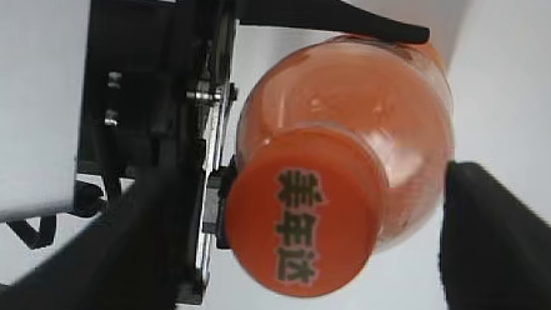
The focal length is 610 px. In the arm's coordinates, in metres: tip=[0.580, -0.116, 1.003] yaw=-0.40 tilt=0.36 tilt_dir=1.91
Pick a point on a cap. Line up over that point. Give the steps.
Cap: at (305, 204)
Where the gripper would land: (311, 212)
Gap right in the picture ≈ 0.000 m
Gap up in the picture ≈ 0.004 m
Picture right, in the arm's axes = (cos(yaw), sin(yaw)) = (cos(-0.40), sin(-0.40)) = (0.921, -0.389)
Picture up, in the arm's axes = (-sin(yaw), cos(yaw)) = (0.389, 0.921)
Move = gap right × picture right + gap up × picture up = 0.000 × (0.921, -0.389) + 0.004 × (0.389, 0.921) = (0.002, 0.004) m
Target = tip + move = (0.580, -0.116) + (0.002, 0.004) = (0.582, -0.112) m
Distance to move = √(0.002² + 0.004²) = 0.004 m
Lined up to begin with (within 0.02 m)? 0.004 < 0.02, so yes
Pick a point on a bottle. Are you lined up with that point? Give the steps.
Bottle: at (346, 133)
Where the gripper would land: (311, 212)
Gap right in the picture ≈ 0.006 m
Gap up in the picture ≈ 0.014 m
Picture right, in the arm's axes = (cos(yaw), sin(yaw)) = (cos(-0.40), sin(-0.40)) = (0.921, -0.389)
Picture up, in the arm's axes = (-sin(yaw), cos(yaw)) = (0.389, 0.921)
Move = gap right × picture right + gap up × picture up = 0.006 × (0.921, -0.389) + 0.014 × (0.389, 0.921) = (0.011, 0.011) m
Target = tip + move = (0.580, -0.116) + (0.011, 0.011) = (0.591, -0.105) m
Distance to move = √(0.011² + 0.011²) = 0.016 m
Lined up (within 0.02 m)? 0.016 < 0.02, so yes
